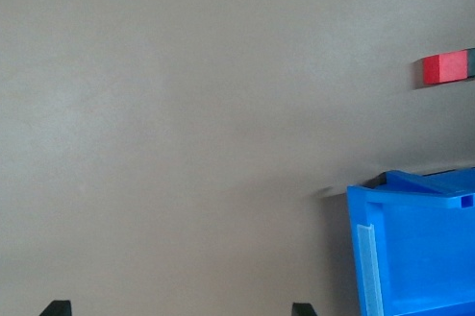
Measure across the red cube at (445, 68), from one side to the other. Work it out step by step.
Real size ≈ 3.5 cm
Opposite edges: (443, 54), (447, 81)
Size in the image = √((447 − 443)² + (81 − 54)²) = 27 px
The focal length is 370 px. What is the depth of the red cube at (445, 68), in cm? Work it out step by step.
Distance from the camera = focal length × real size / size in the image = 370 × 3.5 / 27 = 48.0 cm
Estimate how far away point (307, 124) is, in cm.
50.6
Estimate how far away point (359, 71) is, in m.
0.494
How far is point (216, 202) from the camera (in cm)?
52.3
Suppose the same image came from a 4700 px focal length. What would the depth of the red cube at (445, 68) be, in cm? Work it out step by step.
Distance from the camera = focal length × real size / size in the image = 4700 × 3.5 / 27 = 609.3 cm
